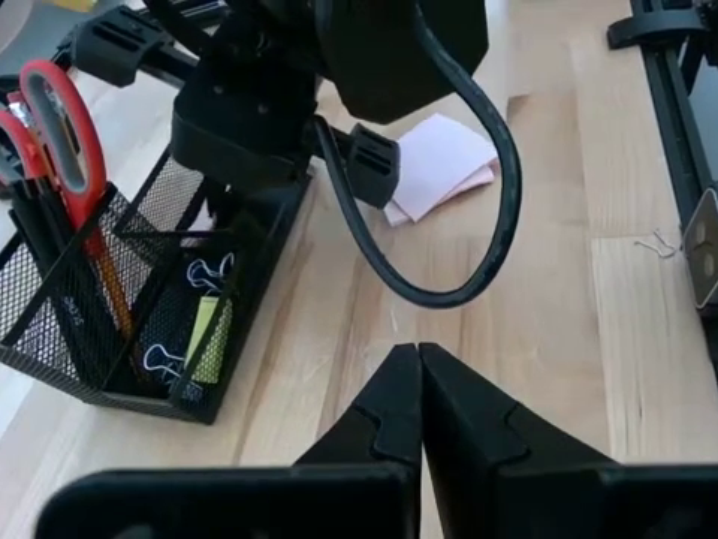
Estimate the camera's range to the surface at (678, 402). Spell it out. twenty-one centimetres
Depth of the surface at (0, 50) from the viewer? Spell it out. forty-four centimetres
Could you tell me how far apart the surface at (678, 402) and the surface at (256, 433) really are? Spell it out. twenty-one centimetres
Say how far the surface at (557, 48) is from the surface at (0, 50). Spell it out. forty-eight centimetres
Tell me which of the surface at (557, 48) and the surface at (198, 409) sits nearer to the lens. the surface at (198, 409)
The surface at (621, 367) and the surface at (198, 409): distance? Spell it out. twenty-two centimetres
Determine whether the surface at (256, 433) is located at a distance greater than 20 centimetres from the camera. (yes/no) yes
